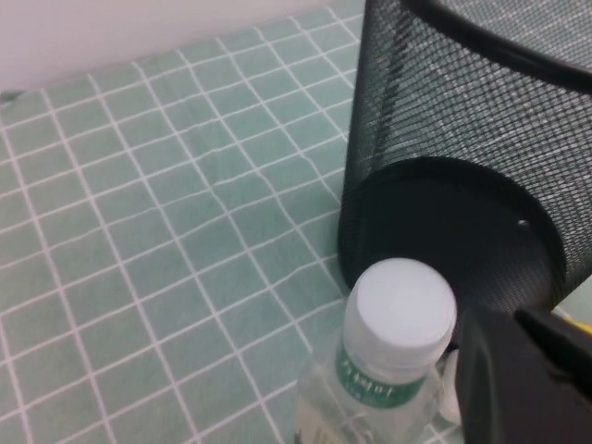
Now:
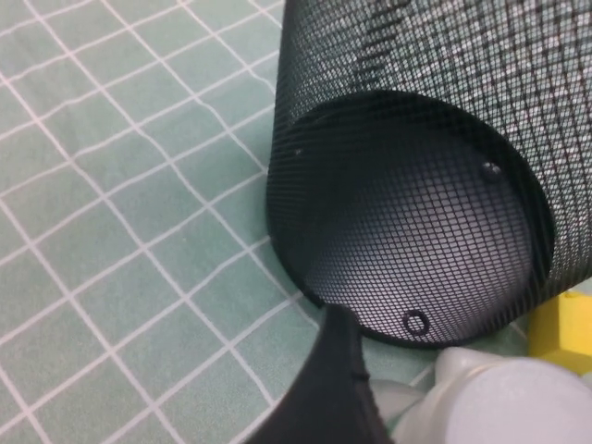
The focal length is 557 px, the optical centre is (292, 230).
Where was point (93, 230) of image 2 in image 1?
[216, 235]
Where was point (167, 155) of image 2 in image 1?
[274, 190]
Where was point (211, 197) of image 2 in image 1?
[300, 222]
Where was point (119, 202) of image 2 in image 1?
[237, 218]
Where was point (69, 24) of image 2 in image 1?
[223, 98]
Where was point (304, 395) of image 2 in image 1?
on the gripper
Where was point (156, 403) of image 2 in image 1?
[239, 351]
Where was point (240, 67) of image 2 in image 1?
[336, 133]
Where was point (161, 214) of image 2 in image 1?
[263, 229]
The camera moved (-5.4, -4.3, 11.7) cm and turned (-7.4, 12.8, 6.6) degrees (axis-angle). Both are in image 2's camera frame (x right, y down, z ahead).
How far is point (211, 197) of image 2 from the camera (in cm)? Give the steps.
In image 1: (300, 222)
Lens distortion: small
Corrected for the turn = (300, 222) rotated by (7.4, -12.8, -6.6) degrees = (168, 155)
Shift in x = 168 − 211 = -43 px
Pixels from centre = 168 − 292 = -124 px
Depth = (focal length × move right − pixels from centre × move ahead) / shift = (557 × (-5.4) − (-124) × 11.7) / (-43) = (-3007.8 − (-1450.8)) / (-43) = -1557 / (-43) = 36.2 cm
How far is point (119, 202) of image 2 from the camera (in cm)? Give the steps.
In image 1: (237, 218)
Lens distortion: small
Corrected for the turn = (237, 218) rotated by (7.4, -12.8, -6.6) degrees = (100, 157)
Shift in y = 157 − 202 = -45 px
Pixels from centre = 157 − 230 = -73 px
Depth = (focal length × move down − pixels from centre × move ahead) / shift = (557 × (-4.3) − (-73) × 11.7) / (-45) = (-2395.1 − (-854.1)) / (-45) = -1541 / (-45) = 34.2 cm
